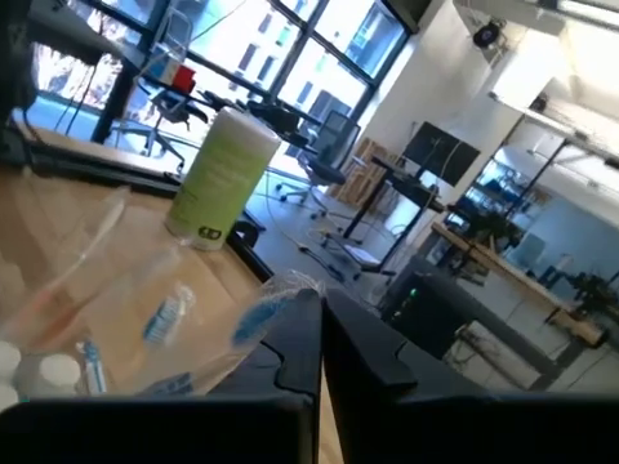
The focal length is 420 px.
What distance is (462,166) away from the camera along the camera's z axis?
326.4 cm

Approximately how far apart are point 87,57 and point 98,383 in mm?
885

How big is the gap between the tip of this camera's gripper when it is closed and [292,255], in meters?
3.079

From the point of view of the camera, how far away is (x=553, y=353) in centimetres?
268.1

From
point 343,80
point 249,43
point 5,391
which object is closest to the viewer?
point 5,391

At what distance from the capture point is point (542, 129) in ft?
15.261

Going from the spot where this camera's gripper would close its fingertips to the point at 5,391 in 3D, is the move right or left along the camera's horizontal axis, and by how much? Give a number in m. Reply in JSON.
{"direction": "left", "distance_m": 0.155}

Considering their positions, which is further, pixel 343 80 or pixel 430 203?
pixel 343 80

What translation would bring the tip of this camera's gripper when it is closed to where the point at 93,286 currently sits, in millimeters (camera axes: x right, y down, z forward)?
(-241, 42, 333)

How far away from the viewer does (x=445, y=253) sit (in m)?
3.276

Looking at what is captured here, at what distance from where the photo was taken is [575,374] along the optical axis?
2.635 m

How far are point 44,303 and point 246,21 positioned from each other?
12.920 feet

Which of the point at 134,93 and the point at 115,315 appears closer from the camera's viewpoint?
the point at 115,315

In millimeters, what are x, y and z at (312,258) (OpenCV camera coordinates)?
(21, 213, 3390)

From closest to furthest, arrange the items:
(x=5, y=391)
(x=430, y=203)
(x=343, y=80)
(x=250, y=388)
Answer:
(x=250, y=388)
(x=5, y=391)
(x=430, y=203)
(x=343, y=80)

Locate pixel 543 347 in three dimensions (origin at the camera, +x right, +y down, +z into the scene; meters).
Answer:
(1.476, 0.731, 2.717)

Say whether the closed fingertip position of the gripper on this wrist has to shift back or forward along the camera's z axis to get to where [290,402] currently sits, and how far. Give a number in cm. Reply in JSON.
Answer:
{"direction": "back", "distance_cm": 7.5}

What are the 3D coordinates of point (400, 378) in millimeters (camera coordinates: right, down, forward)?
(13, 21, 62)

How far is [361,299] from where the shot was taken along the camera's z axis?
3.204 m

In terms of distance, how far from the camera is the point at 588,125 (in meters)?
4.561

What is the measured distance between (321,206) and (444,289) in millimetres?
1941

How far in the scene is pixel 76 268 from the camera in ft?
1.481

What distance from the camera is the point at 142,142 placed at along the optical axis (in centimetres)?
317.4

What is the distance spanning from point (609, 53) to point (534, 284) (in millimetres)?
2437

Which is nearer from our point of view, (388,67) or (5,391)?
(5,391)

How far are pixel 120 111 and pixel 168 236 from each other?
7.901ft

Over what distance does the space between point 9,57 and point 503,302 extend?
3119 millimetres
